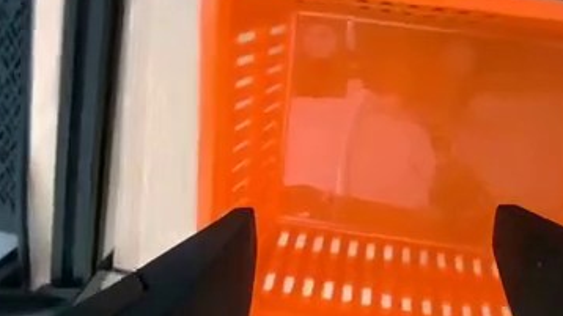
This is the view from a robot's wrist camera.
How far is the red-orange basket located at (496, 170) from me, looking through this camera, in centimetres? It's roughly 21.2 centimeters from the lens.
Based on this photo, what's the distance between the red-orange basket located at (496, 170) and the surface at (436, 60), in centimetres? 5.5 centimeters or so.
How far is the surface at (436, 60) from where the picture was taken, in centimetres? Close to 20.1 centimeters.
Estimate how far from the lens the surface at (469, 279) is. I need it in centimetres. 21.0 centimeters, roughly.
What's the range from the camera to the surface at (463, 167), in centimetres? It's about 21.4 centimeters away.
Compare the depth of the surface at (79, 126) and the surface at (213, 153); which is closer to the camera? Closer: the surface at (213, 153)
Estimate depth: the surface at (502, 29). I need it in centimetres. Approximately 19.0 centimeters.
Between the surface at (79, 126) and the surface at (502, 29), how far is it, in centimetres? Around 20.0 centimeters, point to point.
